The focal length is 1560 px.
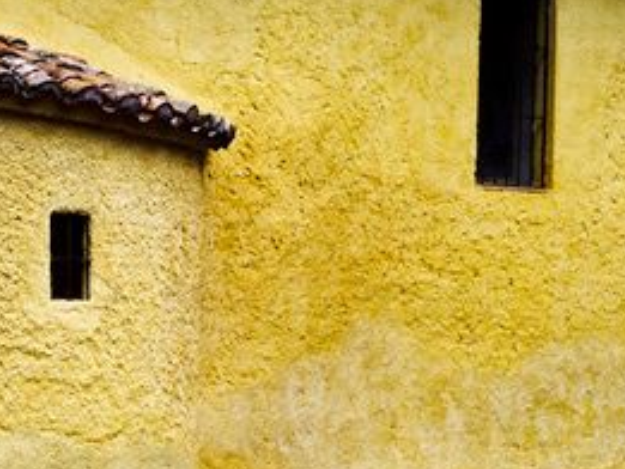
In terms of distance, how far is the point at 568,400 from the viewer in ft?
36.8

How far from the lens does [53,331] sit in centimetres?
801

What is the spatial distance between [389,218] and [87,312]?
2941 millimetres

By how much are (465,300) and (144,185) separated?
304cm

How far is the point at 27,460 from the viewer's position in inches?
310

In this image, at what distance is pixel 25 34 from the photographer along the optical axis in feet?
30.4

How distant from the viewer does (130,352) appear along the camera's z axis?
8410 mm

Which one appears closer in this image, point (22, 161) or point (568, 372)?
point (22, 161)

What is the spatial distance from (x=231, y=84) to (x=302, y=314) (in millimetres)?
1557

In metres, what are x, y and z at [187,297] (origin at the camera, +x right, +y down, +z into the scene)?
(-0.73, 0.37, 9.11)

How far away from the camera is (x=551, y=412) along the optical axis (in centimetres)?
1114

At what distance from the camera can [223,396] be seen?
9.83 metres

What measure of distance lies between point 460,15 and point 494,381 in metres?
2.57

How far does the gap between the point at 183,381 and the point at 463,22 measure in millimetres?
3554

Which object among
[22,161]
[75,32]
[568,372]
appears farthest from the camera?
[568,372]

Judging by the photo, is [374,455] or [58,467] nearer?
[58,467]

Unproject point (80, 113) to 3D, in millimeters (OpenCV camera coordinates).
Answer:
(-1203, -626, 8077)

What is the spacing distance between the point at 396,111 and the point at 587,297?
205cm

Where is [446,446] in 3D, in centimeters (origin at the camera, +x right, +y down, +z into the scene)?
(92, 146, 1068)

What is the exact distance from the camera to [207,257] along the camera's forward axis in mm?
9772

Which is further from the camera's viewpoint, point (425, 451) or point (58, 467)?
point (425, 451)

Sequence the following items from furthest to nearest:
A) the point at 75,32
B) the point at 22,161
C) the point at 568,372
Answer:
1. the point at 568,372
2. the point at 75,32
3. the point at 22,161

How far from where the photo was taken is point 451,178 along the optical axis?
35.5 feet
